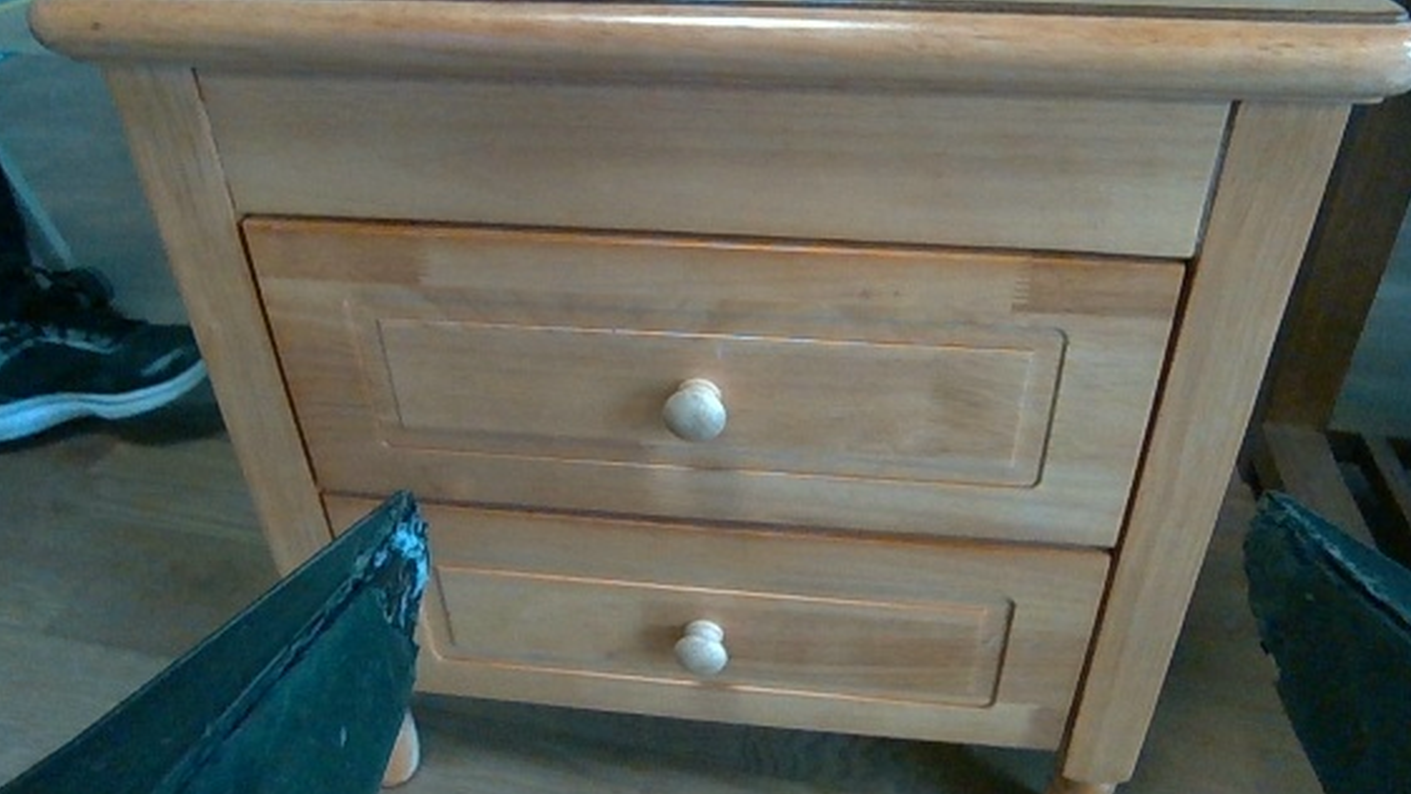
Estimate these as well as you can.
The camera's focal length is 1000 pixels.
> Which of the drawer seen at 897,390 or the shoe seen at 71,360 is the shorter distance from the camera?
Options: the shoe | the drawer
the drawer
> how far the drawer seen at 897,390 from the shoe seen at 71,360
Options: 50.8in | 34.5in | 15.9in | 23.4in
34.5in
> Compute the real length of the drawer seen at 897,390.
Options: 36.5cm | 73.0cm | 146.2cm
36.5cm
